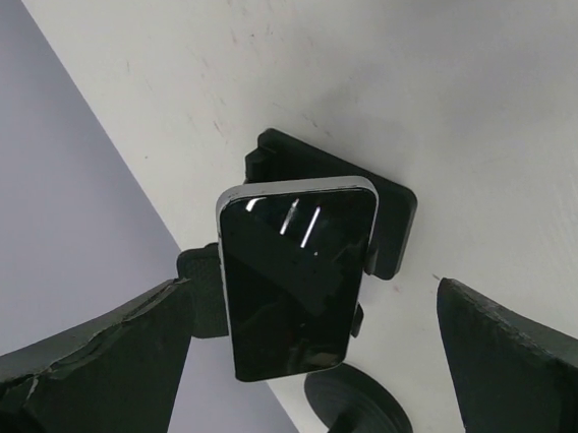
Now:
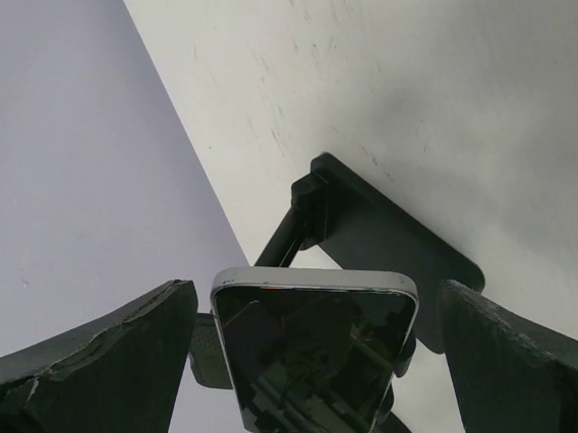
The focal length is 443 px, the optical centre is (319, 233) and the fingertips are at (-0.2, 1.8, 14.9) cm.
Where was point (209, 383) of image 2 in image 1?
[204, 333]
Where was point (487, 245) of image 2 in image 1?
[415, 169]
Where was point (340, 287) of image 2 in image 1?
[320, 188]
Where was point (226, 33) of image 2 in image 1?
[162, 40]
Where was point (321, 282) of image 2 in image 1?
[305, 187]
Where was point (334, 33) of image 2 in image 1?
[270, 21]
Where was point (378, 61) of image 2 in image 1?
[310, 38]
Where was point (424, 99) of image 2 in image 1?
[356, 60]
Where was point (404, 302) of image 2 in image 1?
[368, 199]
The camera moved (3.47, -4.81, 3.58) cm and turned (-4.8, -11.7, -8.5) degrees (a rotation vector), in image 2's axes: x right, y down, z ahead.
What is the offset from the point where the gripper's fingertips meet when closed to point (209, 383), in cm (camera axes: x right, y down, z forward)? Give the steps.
In image 1: (204, 333)
Lens distortion: small
Corrected for the turn = (204, 333) rotated by (4.8, 11.7, 8.5) degrees = (287, 281)
Shift in y = 281 - 383 = -102 px
Pixels from centre = 281 - 233 = 48 px
Depth = (focal length * move down - pixels from centre * move ahead) / shift = (443 * (-4.81) - 48 * 3.58) / (-102) = (-2130.83 - 171.84) / (-102) = -2302.67 / (-102) = 22.6 cm
Right of the camera = (x - centre x) * depth / focal length = (209 - 319) * 22.6 / 443 = -5.6 cm
Down from the camera = (y - centre y) * depth / focal length = (383 - 233) * 22.6 / 443 = 7.7 cm
Offset = (right, down, depth) - fingertips = (-5.6, 7.7, 22.6) - (-0.2, 1.8, 14.9) = (-5.4, 5.9, 7.7) cm
Between the fingers? no
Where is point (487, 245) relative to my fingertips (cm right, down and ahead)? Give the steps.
In image 1: (415, 169)
Lens distortion: small
Corrected for the turn = (415, 169) rotated by (4.8, 11.7, 8.5) degrees = (530, 148)
Shift in y = 148 - 245 = -97 px
Pixels from centre = 148 - 233 = -85 px
Depth = (focal length * move down - pixels from centre * move ahead) / shift = (443 * (-4.81) - (-85) * 3.58) / (-97) = (-2130.83 - (-304.3)) / (-97) = -1826.53 / (-97) = 18.8 cm
Right of the camera = (x - centre x) * depth / focal length = (487 - 319) * 18.8 / 443 = 7.1 cm
Down from the camera = (y - centre y) * depth / focal length = (245 - 233) * 18.8 / 443 = 0.5 cm
Offset = (right, down, depth) - fingertips = (7.1, 0.5, 18.8) - (-0.2, 1.8, 14.9) = (7.3, -1.3, 3.9) cm
Between the fingers? no
